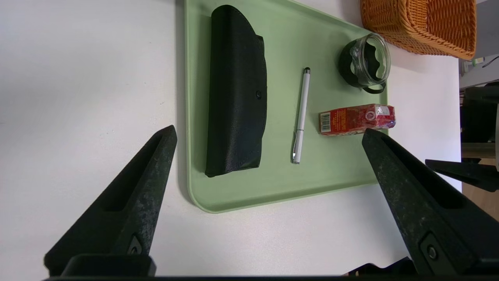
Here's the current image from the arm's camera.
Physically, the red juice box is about 98 mm in length.
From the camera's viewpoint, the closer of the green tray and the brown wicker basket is the green tray.
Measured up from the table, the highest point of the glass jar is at 52 mm.
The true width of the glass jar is 83 mm.
